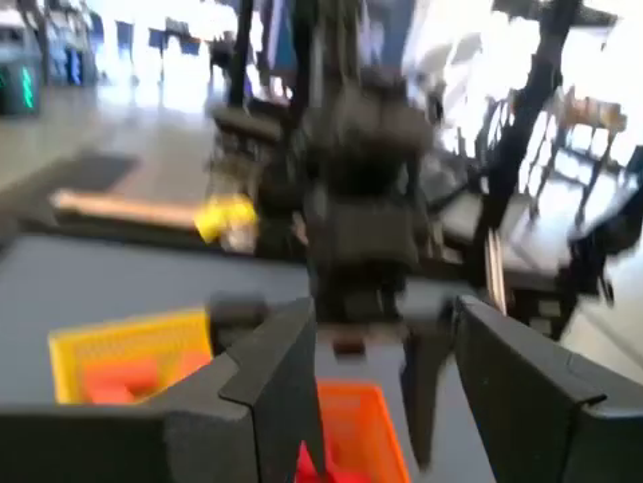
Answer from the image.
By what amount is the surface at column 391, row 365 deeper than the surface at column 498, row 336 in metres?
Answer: 0.46
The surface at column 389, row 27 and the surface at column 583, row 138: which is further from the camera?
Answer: surface at column 583, row 138
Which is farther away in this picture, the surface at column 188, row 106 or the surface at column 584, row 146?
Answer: surface at column 188, row 106
